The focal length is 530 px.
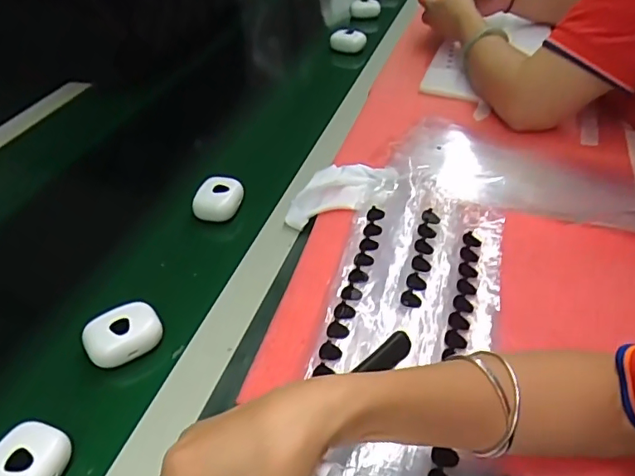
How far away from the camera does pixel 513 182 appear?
57.9 centimetres

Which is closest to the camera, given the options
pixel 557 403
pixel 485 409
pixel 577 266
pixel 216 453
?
pixel 216 453

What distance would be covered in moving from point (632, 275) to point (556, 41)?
0.290 m

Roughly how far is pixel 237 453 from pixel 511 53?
60.6cm

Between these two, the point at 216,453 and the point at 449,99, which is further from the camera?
the point at 449,99

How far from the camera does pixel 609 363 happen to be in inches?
12.67

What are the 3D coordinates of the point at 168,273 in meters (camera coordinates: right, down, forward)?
(-0.143, 0.034, 0.509)

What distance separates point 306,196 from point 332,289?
130 millimetres

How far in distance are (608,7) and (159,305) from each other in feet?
1.890

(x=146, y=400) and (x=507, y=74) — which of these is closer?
(x=146, y=400)

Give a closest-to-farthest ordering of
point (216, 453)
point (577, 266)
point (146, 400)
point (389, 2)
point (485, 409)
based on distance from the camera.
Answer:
point (216, 453) < point (485, 409) < point (146, 400) < point (577, 266) < point (389, 2)

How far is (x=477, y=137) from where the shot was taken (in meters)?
0.637

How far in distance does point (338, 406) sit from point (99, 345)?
0.250m

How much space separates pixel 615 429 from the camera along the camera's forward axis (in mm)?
313

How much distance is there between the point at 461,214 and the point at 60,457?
387mm

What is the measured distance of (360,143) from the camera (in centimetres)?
74.9

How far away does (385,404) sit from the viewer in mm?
262

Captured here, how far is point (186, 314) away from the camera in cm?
49.1

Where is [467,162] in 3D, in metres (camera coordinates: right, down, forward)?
(0.173, -0.088, 0.613)

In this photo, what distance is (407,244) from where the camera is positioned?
1.554ft

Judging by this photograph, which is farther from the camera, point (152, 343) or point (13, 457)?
point (152, 343)

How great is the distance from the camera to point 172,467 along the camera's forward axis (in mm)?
249

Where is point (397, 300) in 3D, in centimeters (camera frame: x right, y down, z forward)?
(6.6, 5.1, 43.7)
